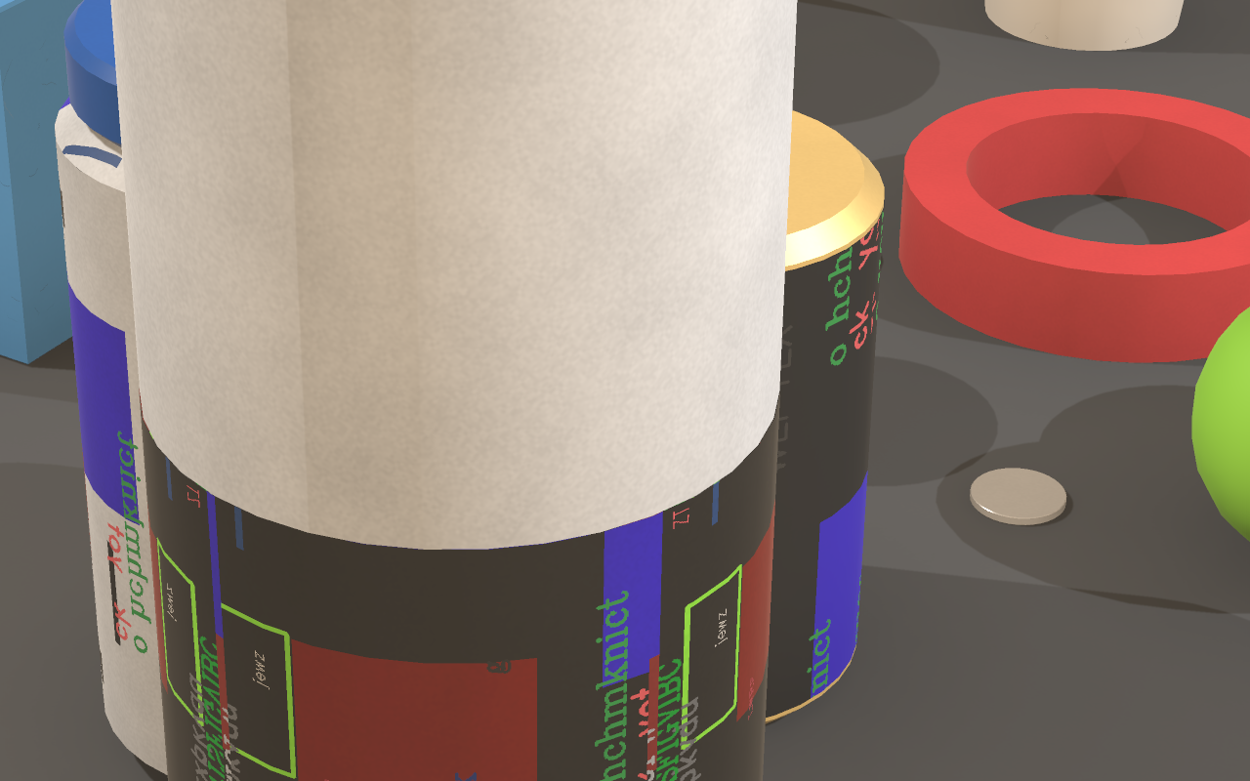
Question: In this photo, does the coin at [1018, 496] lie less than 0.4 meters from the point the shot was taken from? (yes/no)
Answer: No

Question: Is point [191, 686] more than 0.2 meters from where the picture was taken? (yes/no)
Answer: Yes

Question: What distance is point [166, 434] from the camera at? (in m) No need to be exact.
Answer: 0.41

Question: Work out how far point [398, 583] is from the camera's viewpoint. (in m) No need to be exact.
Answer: 0.39

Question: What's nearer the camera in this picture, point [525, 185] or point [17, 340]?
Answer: point [525, 185]

